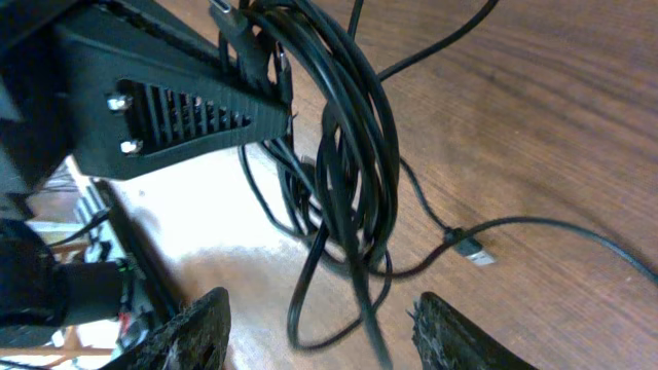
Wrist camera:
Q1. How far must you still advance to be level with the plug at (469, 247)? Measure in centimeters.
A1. 9.7

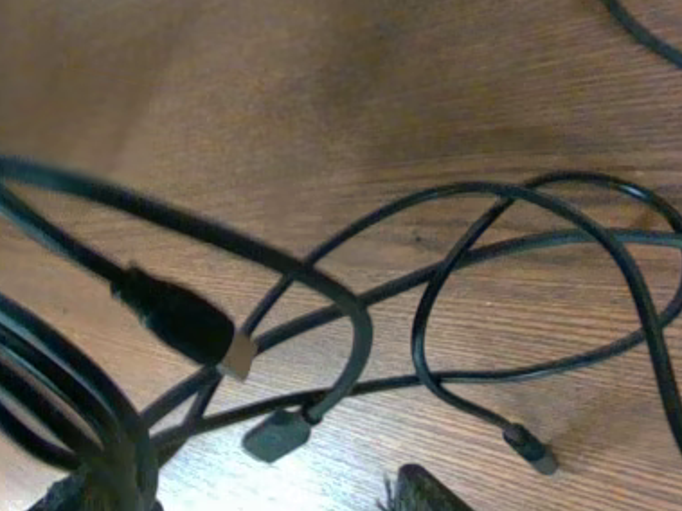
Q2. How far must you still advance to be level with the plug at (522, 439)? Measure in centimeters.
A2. 9.2

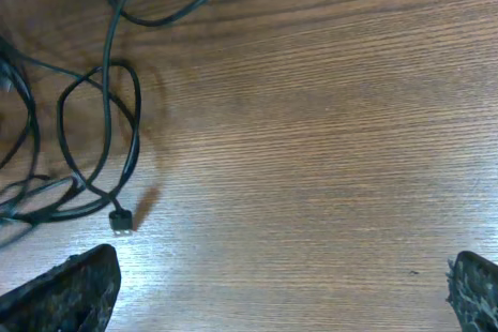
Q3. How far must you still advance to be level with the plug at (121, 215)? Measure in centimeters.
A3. 14.2

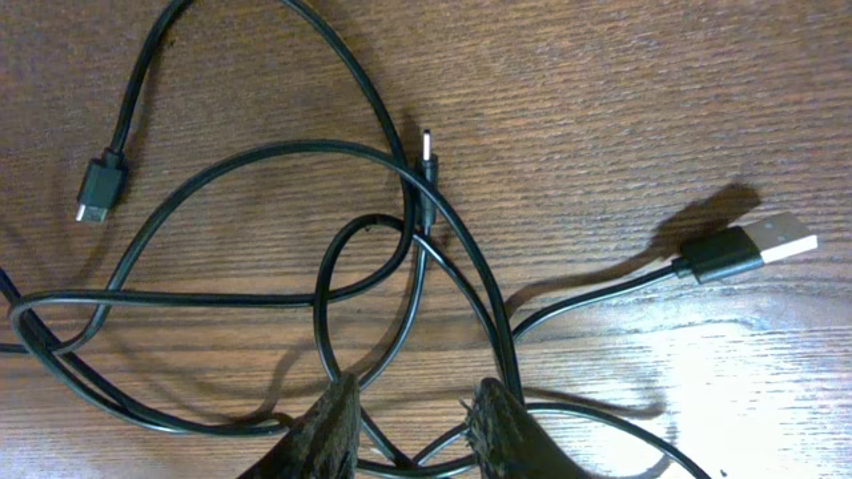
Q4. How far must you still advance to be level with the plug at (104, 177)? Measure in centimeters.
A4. 6.8

